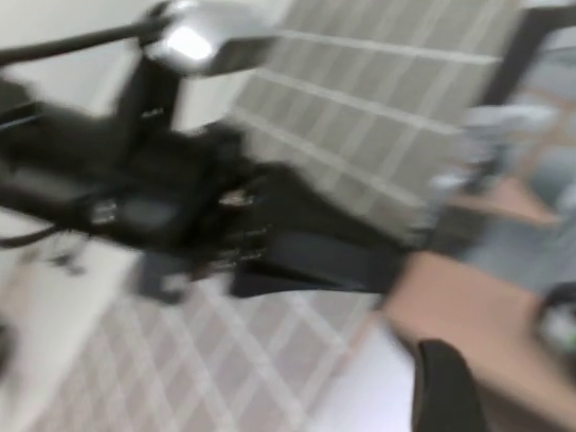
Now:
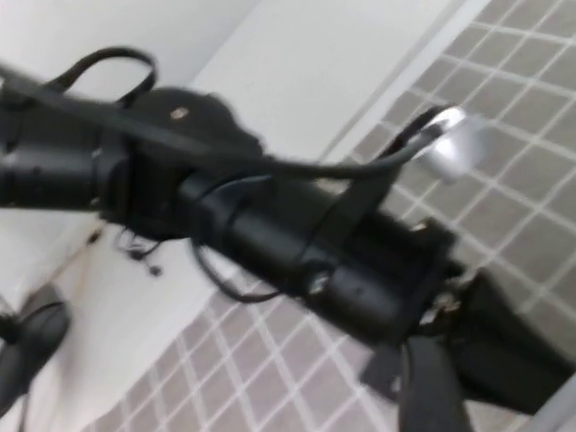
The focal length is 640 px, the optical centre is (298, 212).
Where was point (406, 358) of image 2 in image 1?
on the gripper
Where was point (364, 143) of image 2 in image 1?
[238, 94]
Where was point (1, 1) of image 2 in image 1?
out of view
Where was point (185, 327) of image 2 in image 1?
[102, 315]
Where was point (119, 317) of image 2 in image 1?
[50, 324]
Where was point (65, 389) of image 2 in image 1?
[10, 406]
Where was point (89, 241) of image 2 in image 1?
[22, 262]
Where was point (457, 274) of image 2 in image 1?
[253, 172]
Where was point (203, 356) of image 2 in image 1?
[119, 337]
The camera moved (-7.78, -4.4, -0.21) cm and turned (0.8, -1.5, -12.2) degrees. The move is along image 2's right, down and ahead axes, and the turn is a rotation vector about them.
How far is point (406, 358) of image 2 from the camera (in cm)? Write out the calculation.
Match in image 1: it moves with the camera, so can't triangulate
Depth by eye ≈ 10.9 cm
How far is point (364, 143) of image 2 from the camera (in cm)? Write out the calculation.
Match in image 1: (238, 94)
Lens distortion: small
Without the rotation = (238, 94) rotated by (-0.8, 1.5, 12.2) degrees = (280, 95)
Parallax in x = 280 - 364 = -84 px
Pixels from centre = 280 - 298 = -18 px
Depth = (focal length × move right - pixels from centre × move ahead) / parallax = (640 × (-7.78) - (-18) × (-0.21)) / (-84) = (-4979.2 - 3.78) / (-84) = -4982.98 / (-84) = 59.3 cm
